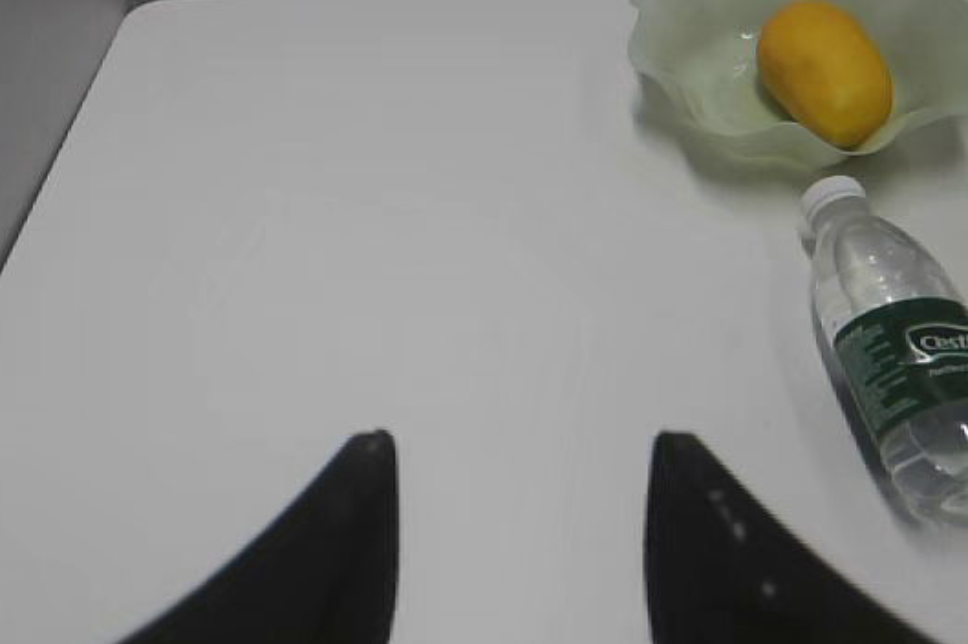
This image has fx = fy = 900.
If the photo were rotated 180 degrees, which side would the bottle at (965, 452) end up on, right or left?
left
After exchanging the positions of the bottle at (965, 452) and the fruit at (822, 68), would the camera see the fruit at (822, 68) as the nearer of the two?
yes
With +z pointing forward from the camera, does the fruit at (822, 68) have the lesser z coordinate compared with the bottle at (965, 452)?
no
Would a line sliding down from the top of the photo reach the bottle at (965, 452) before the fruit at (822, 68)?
no
